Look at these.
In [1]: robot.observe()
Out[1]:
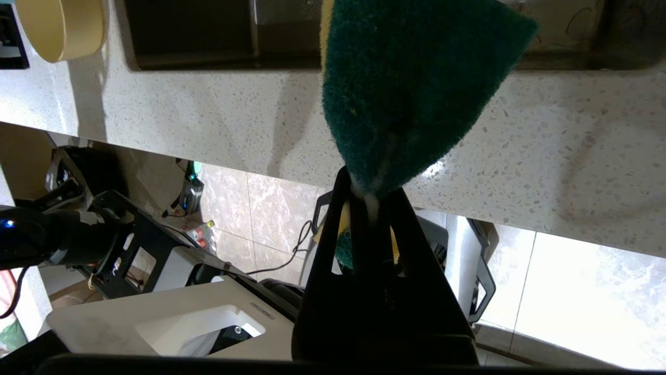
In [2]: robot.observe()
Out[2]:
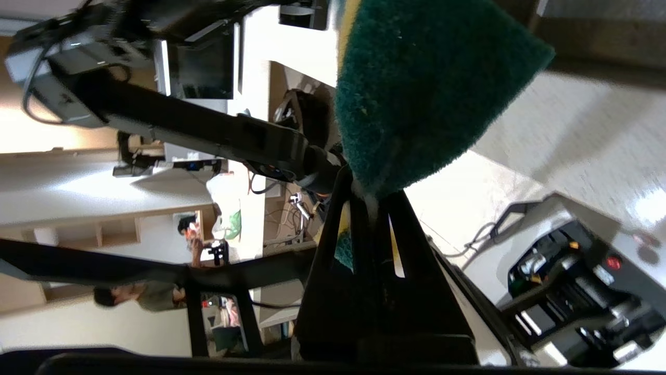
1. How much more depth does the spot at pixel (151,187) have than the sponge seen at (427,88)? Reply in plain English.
My estimate is 2.997 m.
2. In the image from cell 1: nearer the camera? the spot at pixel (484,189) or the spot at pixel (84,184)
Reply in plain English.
The closer one is the spot at pixel (484,189).
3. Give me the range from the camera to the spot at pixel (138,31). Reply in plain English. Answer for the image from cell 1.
0.429 m or so.
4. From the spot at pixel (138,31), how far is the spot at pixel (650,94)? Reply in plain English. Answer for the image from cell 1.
Roughly 0.514 m in a straight line.
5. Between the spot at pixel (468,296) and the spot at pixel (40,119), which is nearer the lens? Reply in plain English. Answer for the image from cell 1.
I'd say the spot at pixel (40,119).
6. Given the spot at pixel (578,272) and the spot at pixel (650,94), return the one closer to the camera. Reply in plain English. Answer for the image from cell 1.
That's the spot at pixel (650,94).
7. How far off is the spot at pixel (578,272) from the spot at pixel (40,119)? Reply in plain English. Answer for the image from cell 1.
Somewhere around 1.374 m.
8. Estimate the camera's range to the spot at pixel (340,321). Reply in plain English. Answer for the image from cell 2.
The spot at pixel (340,321) sits about 0.077 m away.
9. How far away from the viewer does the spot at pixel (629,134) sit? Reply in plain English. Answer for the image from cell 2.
0.260 m or so.
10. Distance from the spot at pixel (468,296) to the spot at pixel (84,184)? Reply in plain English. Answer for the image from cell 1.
roughly 2.226 m
